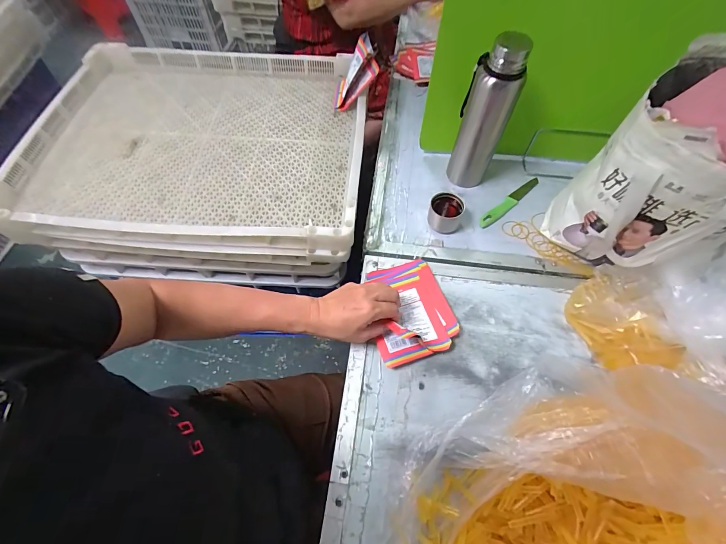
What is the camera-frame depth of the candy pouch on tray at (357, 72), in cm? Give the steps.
Opposite edges: (368, 34), (335, 109)
Actual size across the line of sight ≈ 18.0 cm
Size in pixels = sqrt((368 - 335)^2 + (109 - 34)^2) = 82 px
Focal length ≈ 340 px
Distance = focal length * actual size / size in pixels = 340 * 18.0 / 82 = 74.6 cm
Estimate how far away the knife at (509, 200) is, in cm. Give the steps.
Opposite edges: (479, 226), (538, 179)
Actual size across the line of sight ≈ 15.0 cm
Size in pixels = sqrt((538 - 479)^2 + (226 - 179)^2) = 75 px
Distance = focal length * actual size / size in pixels = 340 * 15.0 / 75 = 68.0 cm
